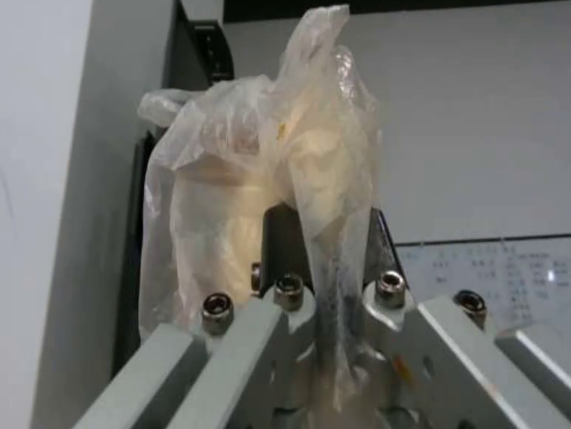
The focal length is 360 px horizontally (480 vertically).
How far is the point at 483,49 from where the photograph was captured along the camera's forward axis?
108.48 inches

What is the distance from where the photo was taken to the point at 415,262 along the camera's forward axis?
2.582 metres

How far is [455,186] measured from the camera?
2576 mm

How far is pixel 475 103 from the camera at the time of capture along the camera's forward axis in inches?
105.88

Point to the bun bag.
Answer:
(261, 186)

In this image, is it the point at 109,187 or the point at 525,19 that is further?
the point at 525,19

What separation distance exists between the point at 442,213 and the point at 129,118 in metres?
2.226

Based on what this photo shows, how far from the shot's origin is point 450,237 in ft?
8.525

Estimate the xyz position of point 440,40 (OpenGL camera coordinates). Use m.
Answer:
(1.240, 1.045, -2.819)

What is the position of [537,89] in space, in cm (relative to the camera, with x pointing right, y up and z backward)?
(191.8, 71.1, -268.1)

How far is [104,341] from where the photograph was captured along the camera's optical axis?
0.856 metres

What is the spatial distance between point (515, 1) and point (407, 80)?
105.9 centimetres

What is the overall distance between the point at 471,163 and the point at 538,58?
87.5 cm

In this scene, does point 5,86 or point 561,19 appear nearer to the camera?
point 5,86

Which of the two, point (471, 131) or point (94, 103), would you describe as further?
point (471, 131)

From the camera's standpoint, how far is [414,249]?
2.584 m

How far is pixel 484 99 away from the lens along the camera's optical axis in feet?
8.826

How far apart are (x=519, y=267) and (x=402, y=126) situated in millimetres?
1160
